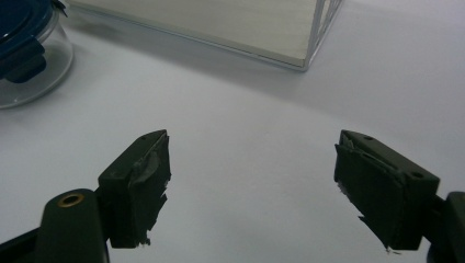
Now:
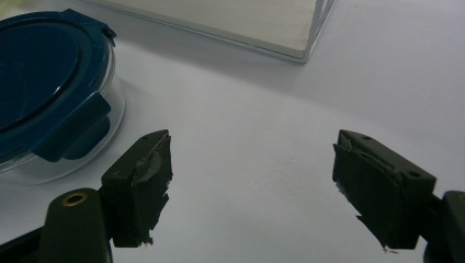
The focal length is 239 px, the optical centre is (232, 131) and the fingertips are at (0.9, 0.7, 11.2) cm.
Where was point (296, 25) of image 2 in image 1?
[298, 36]
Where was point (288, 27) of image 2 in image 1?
[290, 38]
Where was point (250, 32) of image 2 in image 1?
[253, 42]
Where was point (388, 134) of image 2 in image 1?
[387, 139]
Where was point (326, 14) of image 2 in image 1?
[327, 25]
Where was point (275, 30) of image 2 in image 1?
[277, 40]
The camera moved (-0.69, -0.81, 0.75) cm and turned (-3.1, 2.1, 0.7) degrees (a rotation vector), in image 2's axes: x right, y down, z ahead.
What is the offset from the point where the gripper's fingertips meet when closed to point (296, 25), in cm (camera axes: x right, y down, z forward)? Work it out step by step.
Match in image 1: (298, 36)
Lens distortion: small
With the camera's turn undone = (298, 36) rotated by (3.1, -2.1, -0.7) degrees = (289, 21)
Disparity in x = 289 - 296 = -7 px, too small to triangulate
Depth by eye: about 25.2 cm
Right of the camera = (x - centre x) * depth / focal length = (296 - 232) * 25.2 / 239 = 6.7 cm
Down from the camera = (y - centre y) * depth / focal length = (25 - 131) * 25.2 / 239 = -11.2 cm
Offset = (right, down, depth) - fingertips = (6.7, -11.2, 25.2) - (0.9, 0.7, 11.2) = (5.8, -11.9, 14.0) cm
If I closed now, would that point be between the fingertips? no
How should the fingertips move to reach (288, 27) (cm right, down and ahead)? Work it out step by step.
Match in image 1: (290, 38)
Lens distortion: small
With the camera's turn undone = (290, 38) rotated by (3.1, -2.1, -0.7) degrees = (281, 23)
Disparity in x = 281 - 288 = -7 px, too small to triangulate
Depth by eye: about 25.1 cm
Right of the camera = (x - centre x) * depth / focal length = (288 - 232) * 25.1 / 239 = 5.9 cm
Down from the camera = (y - centre y) * depth / focal length = (27 - 131) * 25.1 / 239 = -10.9 cm
Offset = (right, down, depth) - fingertips = (5.9, -10.9, 25.1) - (0.9, 0.7, 11.2) = (5.0, -11.6, 13.9) cm
If I closed now, would that point be between the fingertips? no
